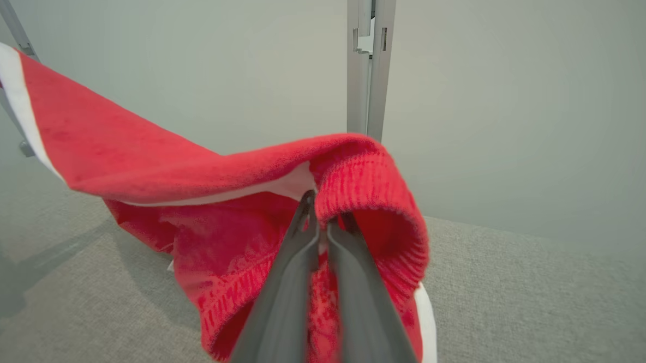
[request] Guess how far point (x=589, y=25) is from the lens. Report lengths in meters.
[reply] Its depth is about 0.342m.
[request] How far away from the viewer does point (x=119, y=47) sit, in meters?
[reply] Around 0.597m.
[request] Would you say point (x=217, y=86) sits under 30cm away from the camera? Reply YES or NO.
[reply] NO.
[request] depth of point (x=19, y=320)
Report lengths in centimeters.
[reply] That's 18.6cm.
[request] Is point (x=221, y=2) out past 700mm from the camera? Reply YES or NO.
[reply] NO.
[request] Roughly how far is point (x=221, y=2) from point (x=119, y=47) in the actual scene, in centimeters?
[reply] Best guess: 32.3cm.
